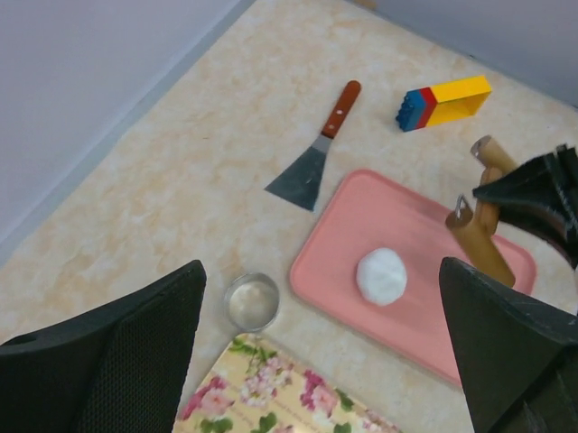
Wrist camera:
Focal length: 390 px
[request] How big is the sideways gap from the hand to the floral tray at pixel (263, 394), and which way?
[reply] 7.3 centimetres left
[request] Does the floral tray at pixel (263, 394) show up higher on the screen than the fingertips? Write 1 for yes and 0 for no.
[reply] 0
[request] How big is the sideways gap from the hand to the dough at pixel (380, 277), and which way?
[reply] 7.2 centimetres right
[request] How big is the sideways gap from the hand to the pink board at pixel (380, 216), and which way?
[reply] 8.2 centimetres right
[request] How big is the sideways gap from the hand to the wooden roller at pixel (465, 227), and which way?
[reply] 13.4 centimetres right
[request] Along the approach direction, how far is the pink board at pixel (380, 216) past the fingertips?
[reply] 28.9 centimetres
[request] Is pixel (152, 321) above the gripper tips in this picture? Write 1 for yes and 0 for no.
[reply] 0
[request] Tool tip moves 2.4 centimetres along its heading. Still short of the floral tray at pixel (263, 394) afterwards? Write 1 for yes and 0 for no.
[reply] 1
